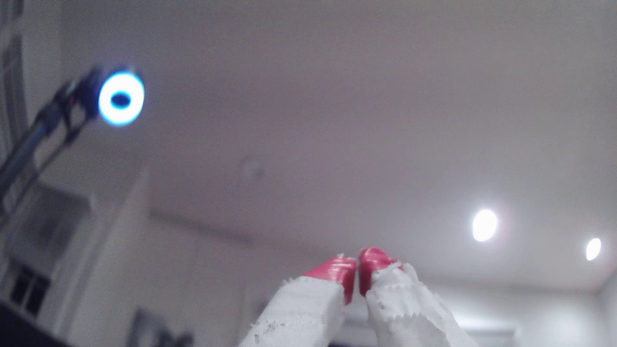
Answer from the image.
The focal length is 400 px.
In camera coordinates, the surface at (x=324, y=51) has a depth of 1144 millimeters.
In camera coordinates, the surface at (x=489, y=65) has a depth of 1073 millimeters.
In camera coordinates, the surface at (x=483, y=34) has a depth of 1014 millimeters.
